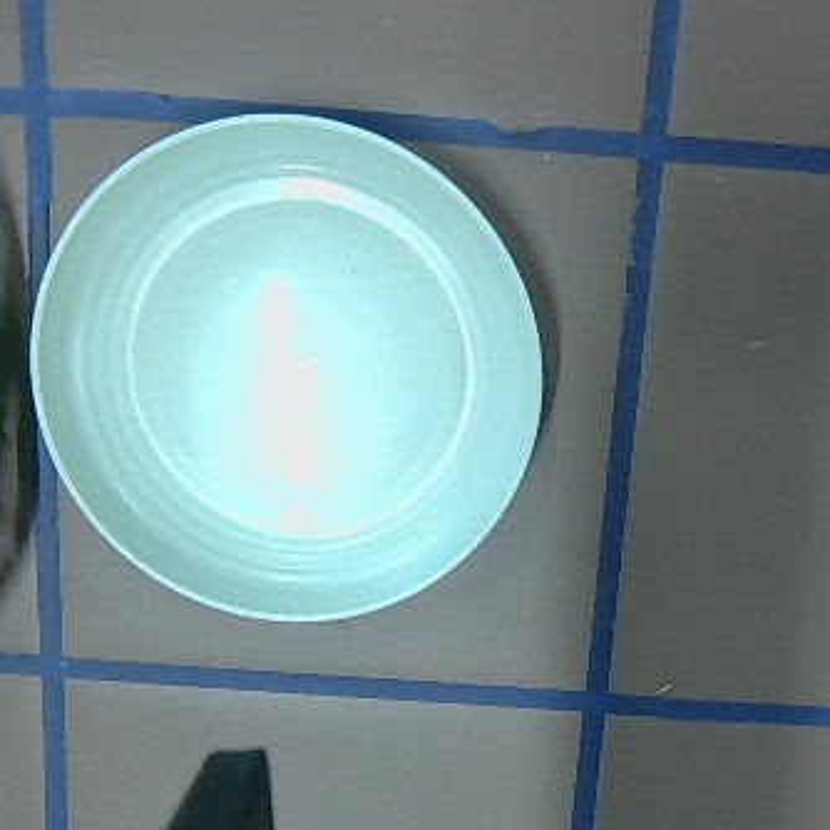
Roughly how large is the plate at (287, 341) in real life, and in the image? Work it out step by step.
True size ~ 19.6 cm
Edges: (102, 183), (469, 550)
Size in the image = sqrt((469 - 102)**2 + (550 - 183)**2) = 519 px
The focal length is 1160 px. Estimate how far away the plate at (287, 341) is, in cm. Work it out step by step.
Distance from the camera = focal length * true size / size in the image = 1160 * 19.6 / 519 = 43.8 cm
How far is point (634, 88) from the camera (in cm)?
44.6
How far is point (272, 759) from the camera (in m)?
0.52
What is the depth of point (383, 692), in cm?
51.2
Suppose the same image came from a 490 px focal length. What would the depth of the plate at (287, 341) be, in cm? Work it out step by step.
Distance from the camera = focal length * true size / size in the image = 490 * 19.6 / 519 = 18.5 cm
